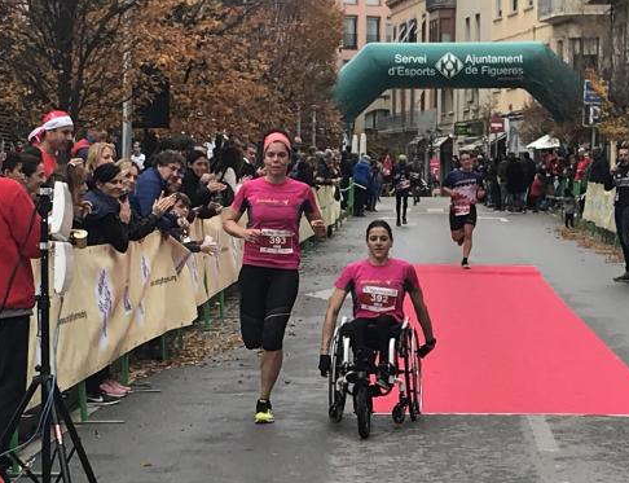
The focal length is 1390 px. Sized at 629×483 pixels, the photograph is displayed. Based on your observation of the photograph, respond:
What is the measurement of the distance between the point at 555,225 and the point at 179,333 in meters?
22.4

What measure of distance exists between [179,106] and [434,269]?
6896 millimetres

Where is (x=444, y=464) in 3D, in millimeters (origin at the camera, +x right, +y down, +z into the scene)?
(759, 1299, 8099)

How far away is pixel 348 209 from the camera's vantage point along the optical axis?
38052 millimetres

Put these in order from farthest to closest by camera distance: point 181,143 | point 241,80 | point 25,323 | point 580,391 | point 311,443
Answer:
point 241,80
point 181,143
point 580,391
point 311,443
point 25,323

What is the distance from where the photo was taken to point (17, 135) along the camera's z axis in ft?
80.3

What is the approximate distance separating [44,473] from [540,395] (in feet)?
14.6

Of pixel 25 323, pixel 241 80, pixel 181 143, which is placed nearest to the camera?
pixel 25 323

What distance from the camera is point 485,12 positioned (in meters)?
75.4

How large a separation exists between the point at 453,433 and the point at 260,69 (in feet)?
68.0

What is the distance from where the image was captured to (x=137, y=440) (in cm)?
885

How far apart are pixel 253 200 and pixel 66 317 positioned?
1551 millimetres

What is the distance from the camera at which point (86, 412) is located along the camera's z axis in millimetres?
9545

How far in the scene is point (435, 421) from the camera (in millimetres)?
9444

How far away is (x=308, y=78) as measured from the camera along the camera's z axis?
157 feet

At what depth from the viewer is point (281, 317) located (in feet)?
30.5

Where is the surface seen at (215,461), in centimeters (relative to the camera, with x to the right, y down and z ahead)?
(-59, 130, 819)

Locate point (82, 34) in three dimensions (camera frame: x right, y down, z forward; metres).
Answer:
(-2.93, -2.61, 17.49)

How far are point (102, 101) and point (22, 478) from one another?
12.5 meters

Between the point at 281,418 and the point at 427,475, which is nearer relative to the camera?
the point at 427,475

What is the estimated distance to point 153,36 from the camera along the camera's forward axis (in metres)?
20.3

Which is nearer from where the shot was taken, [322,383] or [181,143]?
[322,383]

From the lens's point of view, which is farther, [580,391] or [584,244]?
[584,244]
